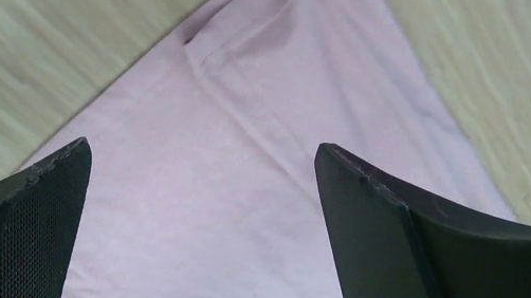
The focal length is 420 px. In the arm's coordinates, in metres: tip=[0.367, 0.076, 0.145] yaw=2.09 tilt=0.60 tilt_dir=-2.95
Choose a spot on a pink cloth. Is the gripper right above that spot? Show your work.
Pink cloth: at (201, 252)
Going straight down, the gripper lands at: (163, 68)
Offset right in the picture ≈ 0.026 m
Offset up in the picture ≈ -0.150 m
Picture right, in the arm's axes = (cos(yaw), sin(yaw)) = (cos(2.09), sin(2.09)) = (-0.496, 0.868)
Picture up, in the arm's axes = (-sin(yaw), cos(yaw)) = (-0.868, -0.496)
Move = offset right × picture right + offset up × picture up = 0.026 × (-0.496, 0.868) + (-0.150) × (-0.868, -0.496) = (0.117, 0.097) m
New position = tip + move = (0.367, 0.076) + (0.117, 0.097) = (0.484, 0.173) m
Distance to move = √(0.117² + 0.097²) = 0.152 m
Lined up (within 0.02 m)? 0.152 ≥ 0.02, so no
